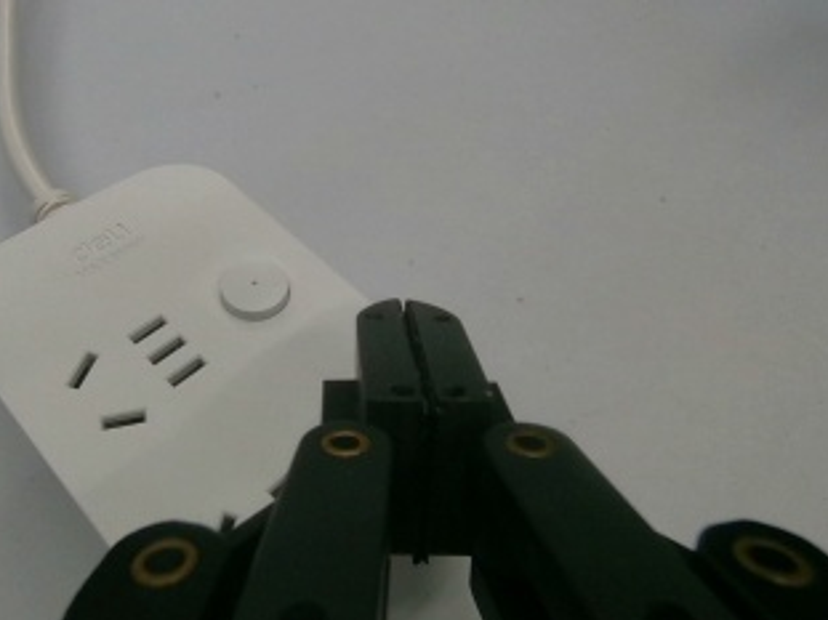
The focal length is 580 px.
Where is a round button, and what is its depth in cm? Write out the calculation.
Position in the image: (254, 288)
Endpoints: (219, 291), (288, 291)
Apparent span = 288 - 219 = 69 px
Physical span ≈ 1.4 cm
Depth = focal length * physical span / apparent span = 580 * 1.4 / 69 = 11.8 cm
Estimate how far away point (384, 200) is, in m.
0.18
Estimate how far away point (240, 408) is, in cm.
10.8
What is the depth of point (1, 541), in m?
0.12
